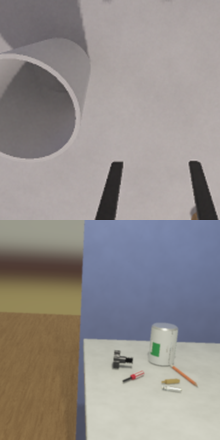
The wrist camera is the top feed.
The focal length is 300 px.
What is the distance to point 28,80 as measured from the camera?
0.893 ft

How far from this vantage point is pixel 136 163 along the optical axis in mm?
318

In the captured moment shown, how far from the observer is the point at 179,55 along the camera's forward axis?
25.8cm

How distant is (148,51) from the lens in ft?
0.857
